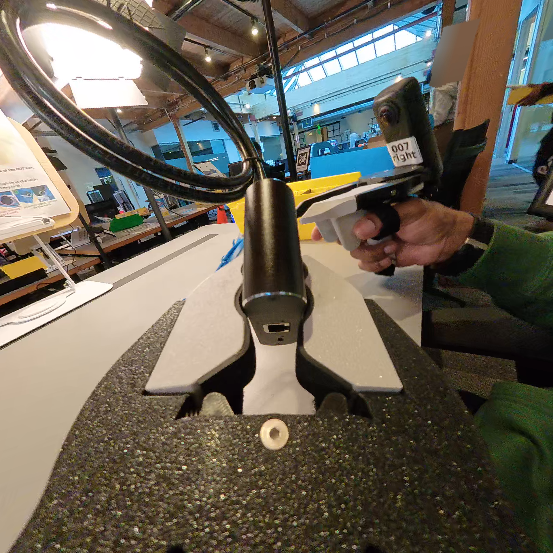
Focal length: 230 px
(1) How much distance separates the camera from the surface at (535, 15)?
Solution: 3.780 meters.
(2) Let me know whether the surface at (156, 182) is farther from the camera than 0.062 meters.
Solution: yes
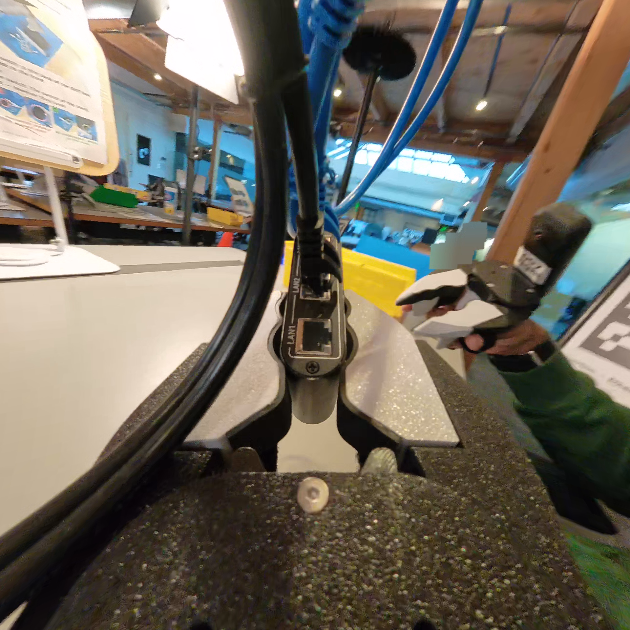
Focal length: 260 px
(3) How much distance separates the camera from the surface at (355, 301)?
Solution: 0.115 meters.
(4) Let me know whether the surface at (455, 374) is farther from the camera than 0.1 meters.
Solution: no
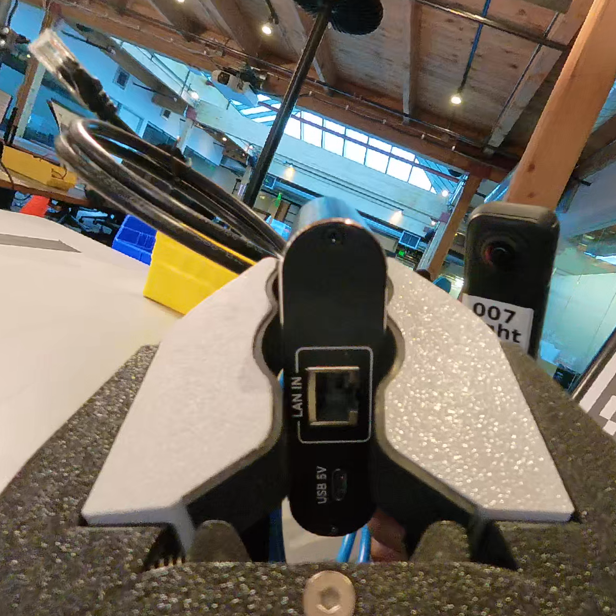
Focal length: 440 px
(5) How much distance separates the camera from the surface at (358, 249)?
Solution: 0.090 meters.
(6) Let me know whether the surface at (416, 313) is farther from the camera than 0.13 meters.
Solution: no
